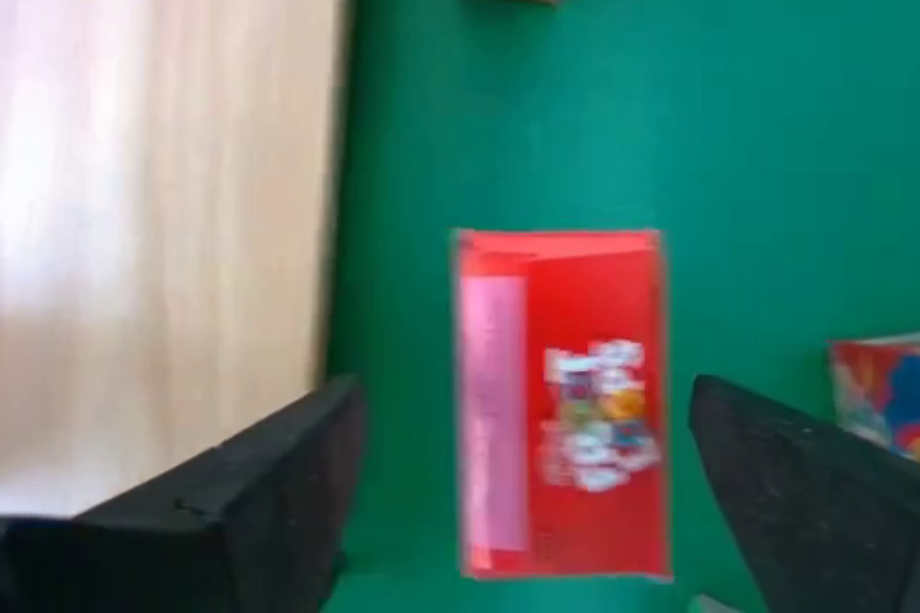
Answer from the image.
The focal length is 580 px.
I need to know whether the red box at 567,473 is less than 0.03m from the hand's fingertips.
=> yes
